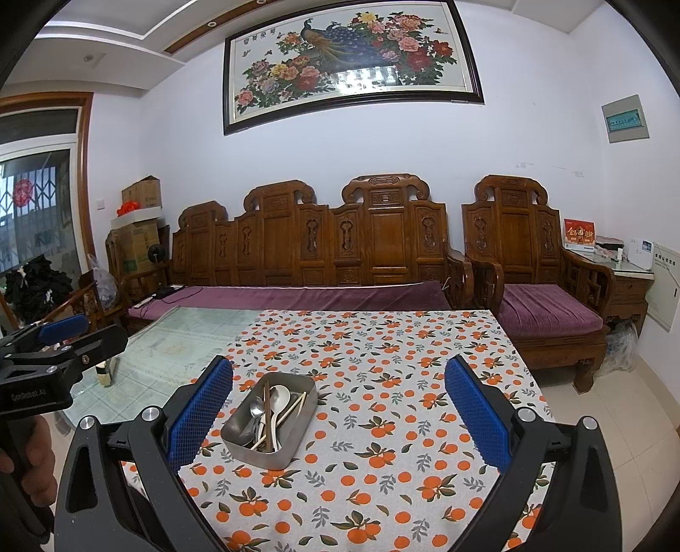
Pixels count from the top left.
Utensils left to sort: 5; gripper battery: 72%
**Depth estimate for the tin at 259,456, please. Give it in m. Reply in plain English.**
Depth: 0.33 m.

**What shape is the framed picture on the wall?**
A wide rectangle

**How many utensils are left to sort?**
5 utensils

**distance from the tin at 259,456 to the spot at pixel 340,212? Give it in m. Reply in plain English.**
Best guess: 1.43 m.

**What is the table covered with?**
A white cloth with an orange fruit print

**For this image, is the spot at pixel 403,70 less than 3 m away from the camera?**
yes

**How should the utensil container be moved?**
Grip its sides and keep it level

